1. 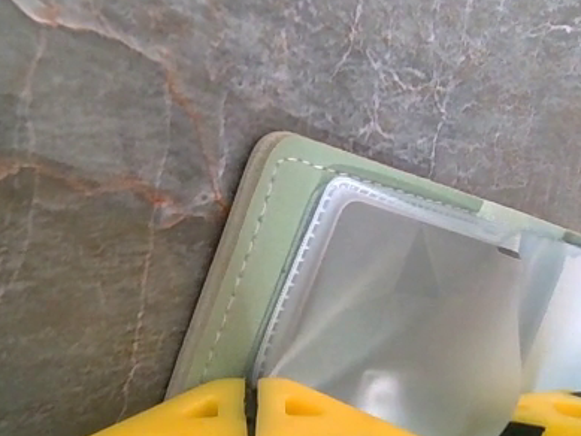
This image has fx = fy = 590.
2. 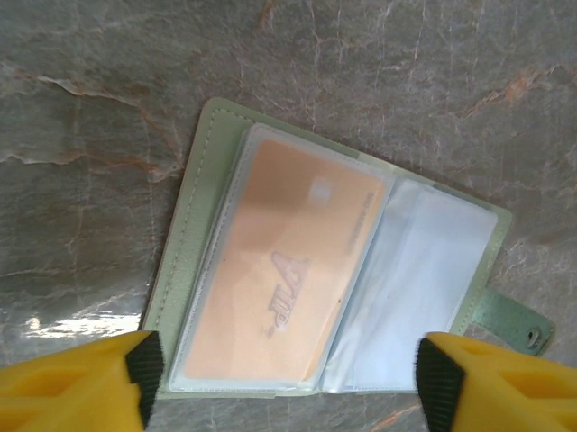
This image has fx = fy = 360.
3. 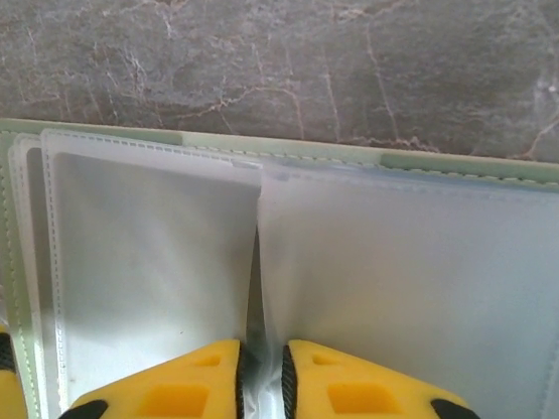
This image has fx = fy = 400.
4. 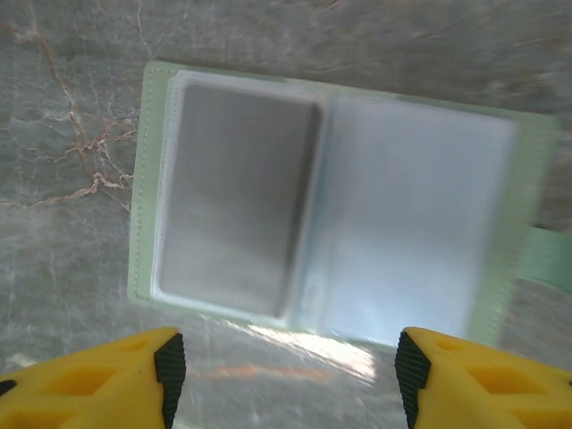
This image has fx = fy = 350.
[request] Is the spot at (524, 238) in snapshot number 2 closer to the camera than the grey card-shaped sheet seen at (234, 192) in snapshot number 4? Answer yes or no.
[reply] No.
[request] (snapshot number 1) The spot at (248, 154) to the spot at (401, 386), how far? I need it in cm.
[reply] 6
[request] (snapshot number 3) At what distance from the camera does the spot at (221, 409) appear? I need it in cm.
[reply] 6
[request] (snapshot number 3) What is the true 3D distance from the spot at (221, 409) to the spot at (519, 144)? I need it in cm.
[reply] 7
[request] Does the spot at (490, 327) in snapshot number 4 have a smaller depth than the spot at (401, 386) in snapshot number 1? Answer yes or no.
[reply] No.
